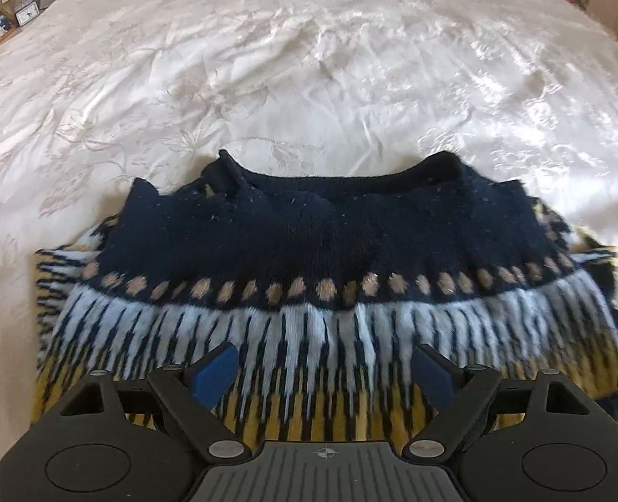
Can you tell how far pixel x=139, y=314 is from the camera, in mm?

175 millimeters

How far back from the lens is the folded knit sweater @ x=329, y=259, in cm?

19.3 centimeters

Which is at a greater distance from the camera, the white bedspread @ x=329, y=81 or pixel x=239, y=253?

the white bedspread @ x=329, y=81

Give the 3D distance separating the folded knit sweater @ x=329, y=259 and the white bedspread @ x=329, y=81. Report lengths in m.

0.202 meters

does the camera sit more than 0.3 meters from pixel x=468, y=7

yep

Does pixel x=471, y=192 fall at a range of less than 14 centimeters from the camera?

nope

